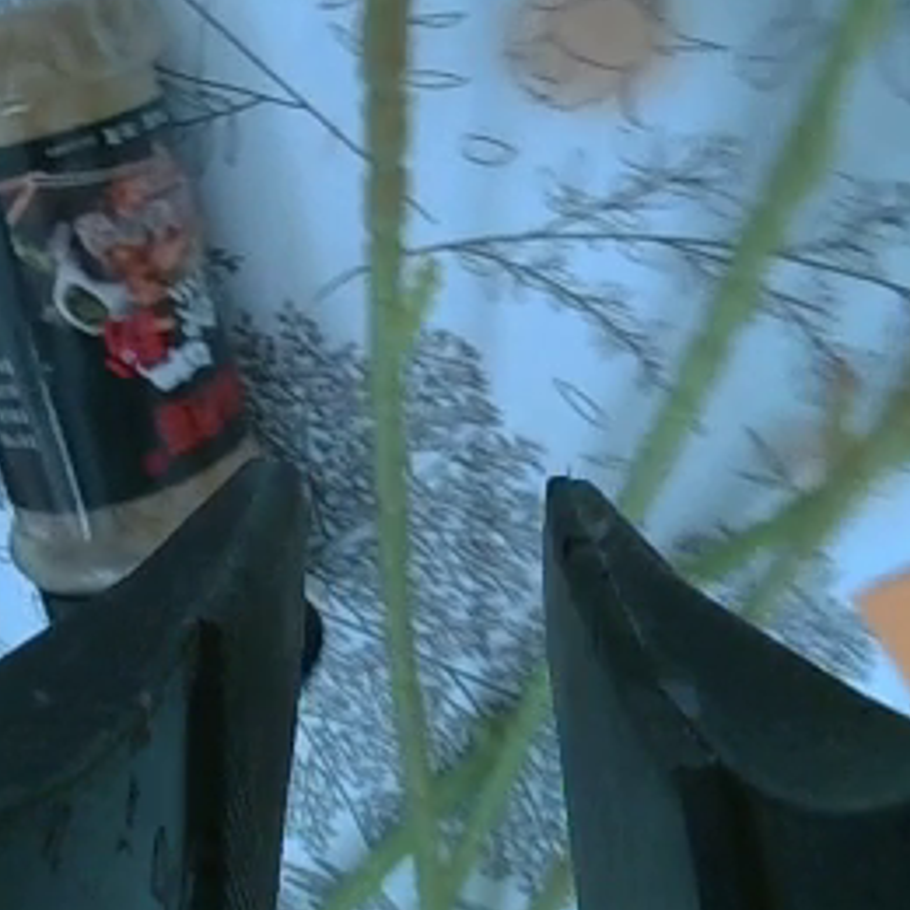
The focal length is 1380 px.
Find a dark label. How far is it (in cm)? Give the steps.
Position in the image: (64, 236)
Edge pixels: (38, 143), (130, 499)
Size in the image = sqrt((130 - 38)^2 + (499 - 143)^2) = 368 px
Real size ≈ 4.9 cm
Depth = focal length * real size / size in the image = 1380 * 4.9 / 368 = 18.4 cm
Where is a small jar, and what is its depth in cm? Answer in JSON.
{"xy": [26, 120], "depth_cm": 17.0}
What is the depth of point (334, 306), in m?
0.206
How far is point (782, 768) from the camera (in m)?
0.070
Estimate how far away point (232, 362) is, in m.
0.199
